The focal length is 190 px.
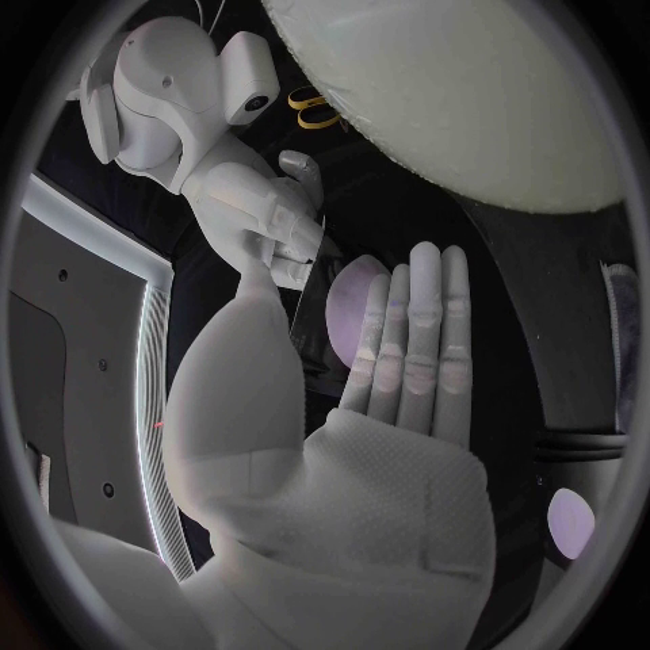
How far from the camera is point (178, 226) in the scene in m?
0.947

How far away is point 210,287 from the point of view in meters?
0.896

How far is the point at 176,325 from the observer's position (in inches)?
39.62

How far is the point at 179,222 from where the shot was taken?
36.50 inches

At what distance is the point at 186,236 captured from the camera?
3.366 ft

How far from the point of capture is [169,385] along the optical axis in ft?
3.110

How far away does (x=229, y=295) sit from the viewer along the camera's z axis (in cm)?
81.8

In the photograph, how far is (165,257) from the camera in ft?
3.567
